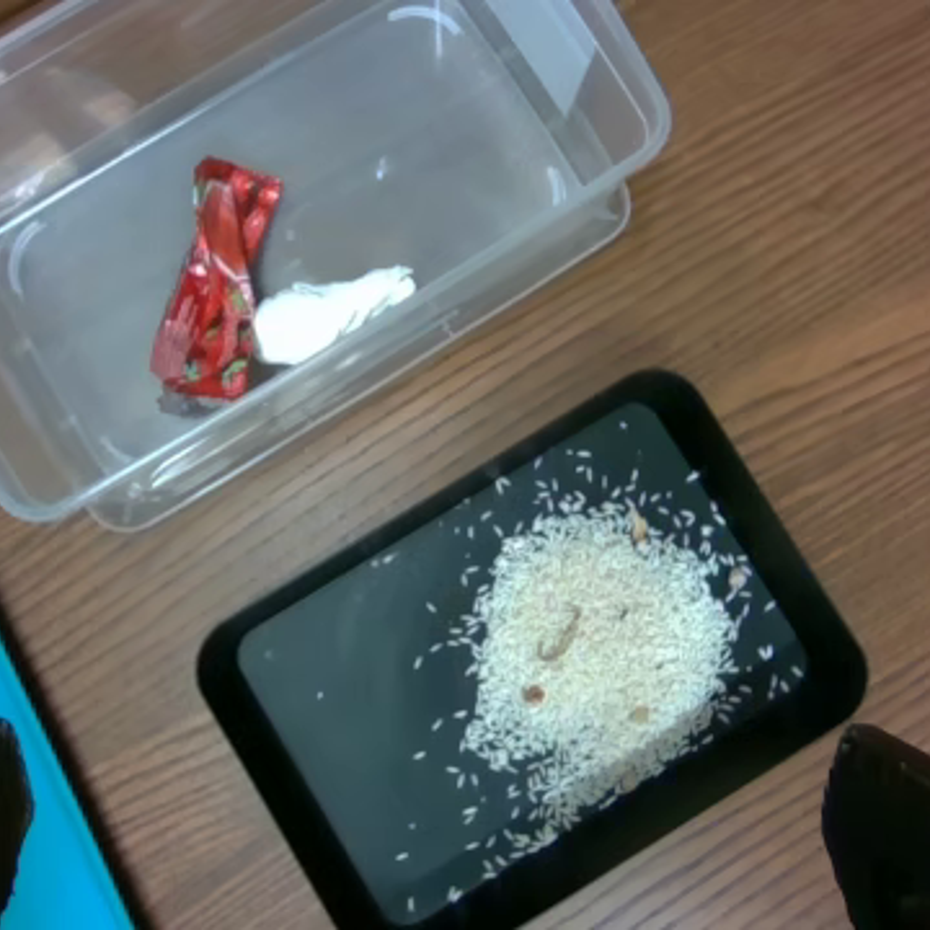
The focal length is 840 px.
**Question:** Given the gripper's current pointing direction, how far ahead of the fingertips is the red wrapper at [202, 347]?
**Answer:** Around 31.2 centimetres to go.

**Question:** Given the gripper's current pointing direction, how far ahead of the fingertips is the black tray at [329, 701]?
**Answer:** Around 26.1 centimetres to go.

**Question:** Is the red wrapper at [202, 347] leftward or rightward of the gripper?
**Answer:** That's left.

**Question:** Is the black tray at [329, 701] rightward of where the gripper currently is? Return a boolean.
**Answer:** False

